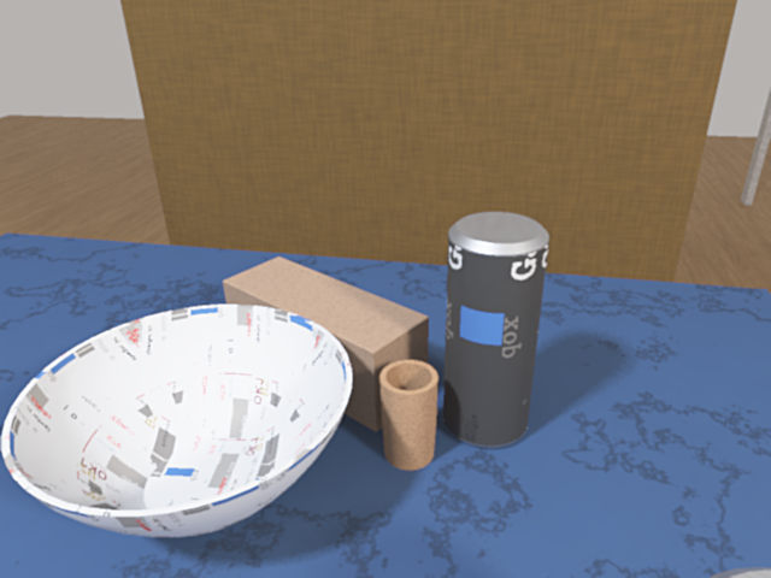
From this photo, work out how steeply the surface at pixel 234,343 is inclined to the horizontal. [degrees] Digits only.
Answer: 57
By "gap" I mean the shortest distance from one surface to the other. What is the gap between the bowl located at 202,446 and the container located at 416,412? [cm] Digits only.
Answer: 2
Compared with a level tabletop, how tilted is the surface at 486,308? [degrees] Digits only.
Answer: 90
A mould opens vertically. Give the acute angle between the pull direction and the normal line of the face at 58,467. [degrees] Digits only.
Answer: 56
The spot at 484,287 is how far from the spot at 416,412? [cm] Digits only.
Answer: 8
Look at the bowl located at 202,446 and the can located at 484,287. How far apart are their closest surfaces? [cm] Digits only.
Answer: 6
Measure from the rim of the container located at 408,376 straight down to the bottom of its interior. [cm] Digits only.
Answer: 5
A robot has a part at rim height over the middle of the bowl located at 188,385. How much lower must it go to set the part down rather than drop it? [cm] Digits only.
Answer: 7
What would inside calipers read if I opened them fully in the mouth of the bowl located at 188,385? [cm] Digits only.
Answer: 16
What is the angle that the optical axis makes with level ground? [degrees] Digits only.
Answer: 28
